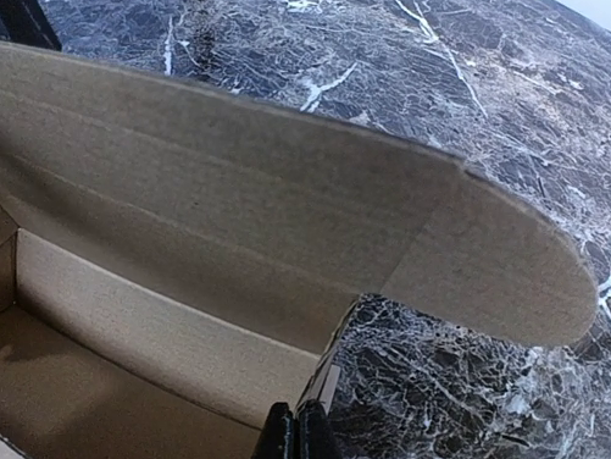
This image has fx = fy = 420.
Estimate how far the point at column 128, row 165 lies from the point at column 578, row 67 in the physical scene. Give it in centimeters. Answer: 41.8 centimeters
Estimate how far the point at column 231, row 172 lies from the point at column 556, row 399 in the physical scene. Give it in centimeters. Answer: 21.9 centimeters
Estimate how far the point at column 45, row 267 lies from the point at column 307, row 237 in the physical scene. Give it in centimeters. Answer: 16.3 centimeters
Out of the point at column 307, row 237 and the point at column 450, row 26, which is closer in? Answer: The point at column 307, row 237
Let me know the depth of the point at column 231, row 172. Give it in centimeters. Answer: 6.0 centimeters
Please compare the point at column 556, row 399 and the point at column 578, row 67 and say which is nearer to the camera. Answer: The point at column 556, row 399
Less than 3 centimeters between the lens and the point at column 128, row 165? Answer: No
